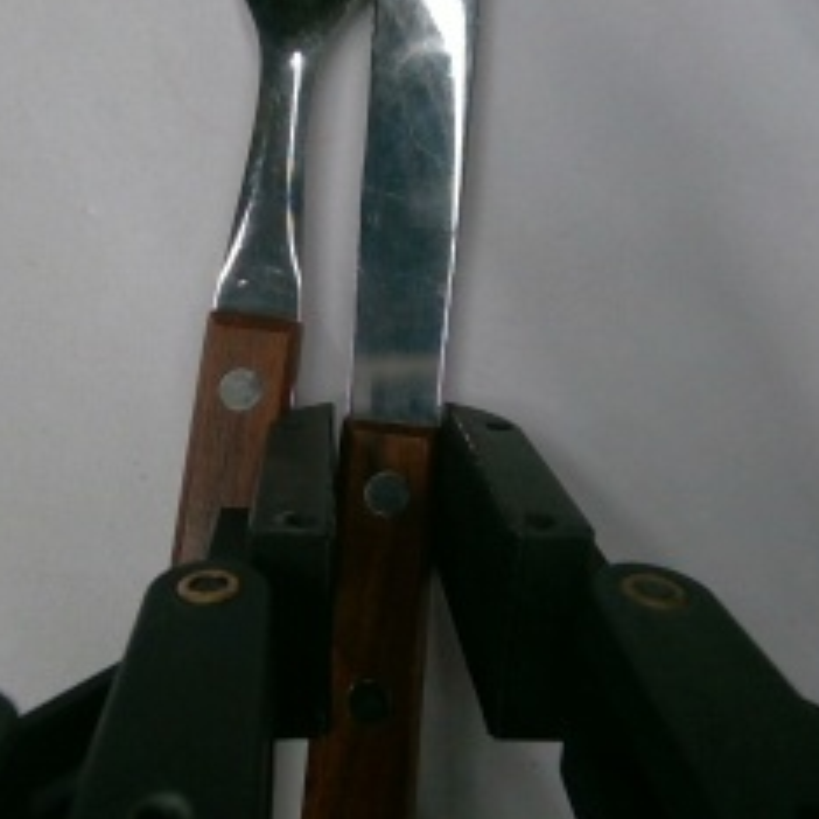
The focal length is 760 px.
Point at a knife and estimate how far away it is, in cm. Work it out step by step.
Location: (365, 754)
Endpoints: (351, 406), (438, 412)
Size in the image = sqrt((438 - 351)^2 + (412 - 406)^2) = 87 px
Actual size: about 1.0 cm
Distance from the camera = focal length * actual size / size in the image = 760 * 1.0 / 87 = 8.7 cm
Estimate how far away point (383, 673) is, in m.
0.09
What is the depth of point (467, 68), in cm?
10.0
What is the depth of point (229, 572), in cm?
6.9
